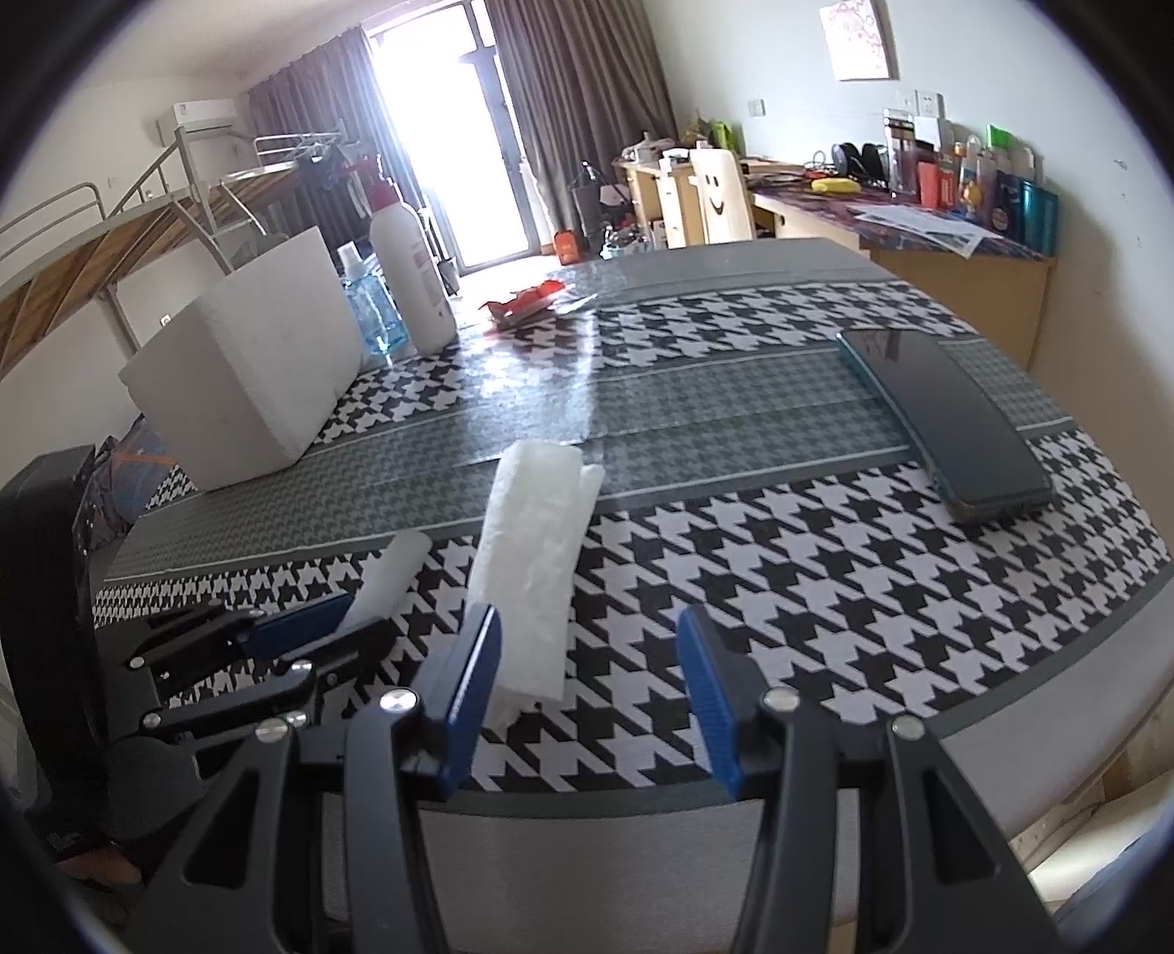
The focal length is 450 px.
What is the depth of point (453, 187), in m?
3.013
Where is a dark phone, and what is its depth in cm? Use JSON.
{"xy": [963, 465], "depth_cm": 15.3}
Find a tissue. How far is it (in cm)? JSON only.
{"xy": [544, 494], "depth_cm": 17.6}
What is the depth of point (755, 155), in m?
1.639
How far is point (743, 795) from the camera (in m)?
0.062
